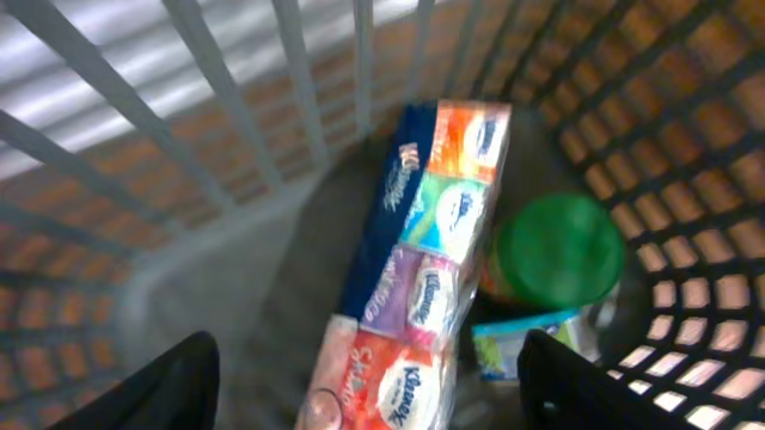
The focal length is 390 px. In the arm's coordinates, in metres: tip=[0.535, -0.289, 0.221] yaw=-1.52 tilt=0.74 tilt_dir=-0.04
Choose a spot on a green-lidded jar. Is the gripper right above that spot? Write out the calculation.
Green-lidded jar: at (556, 252)
Spot straight below the gripper: (360, 338)
Error right in the picture ≈ 0.109 m
Error up in the picture ≈ 0.048 m
Picture right, in the arm's axes = (cos(yaw), sin(yaw)) = (cos(-1.52), sin(-1.52)) = (0.051, -0.999)
Picture up, in the arm's axes = (-sin(yaw), cos(yaw)) = (0.999, 0.051)
Move = error right · picture right + error up · picture up = 0.109 · (0.051, -0.999) + 0.048 · (0.999, 0.051) = (0.054, -0.106) m
Target = tip + move = (0.535, -0.289) + (0.054, -0.106) = (0.589, -0.395) m
Length of the move = √(0.054² + (-0.106)²) = 0.119 m
Lined up (within 0.02 m)? 0.119 ≥ 0.02, so no
